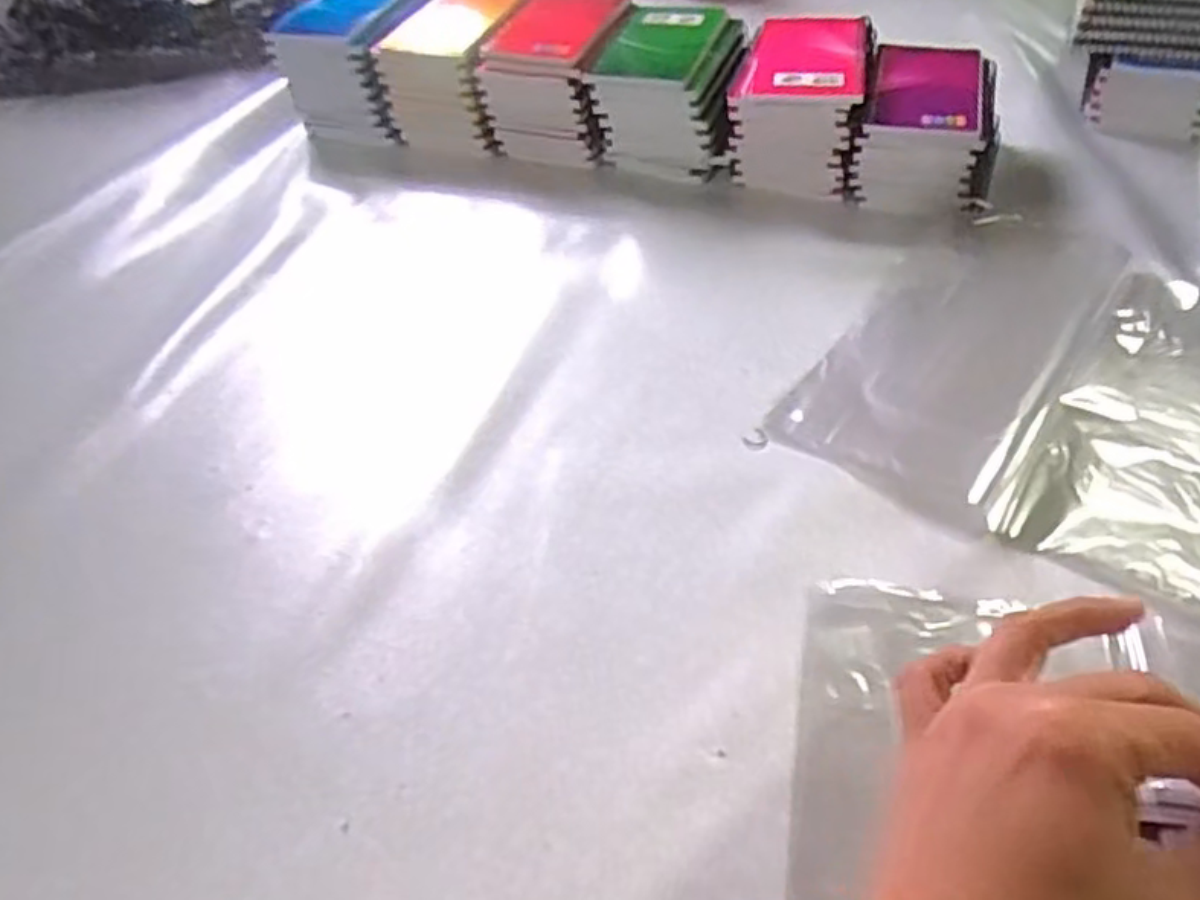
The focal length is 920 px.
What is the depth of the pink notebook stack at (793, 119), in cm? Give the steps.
Edges: (801, 16), (801, 197)
Actual span ~ 14.2 cm
Apparent span = 197 - 16 = 181 px
Depth = focal length * actual span / apparent span = 920 * 14.2 / 181 = 72.2 cm
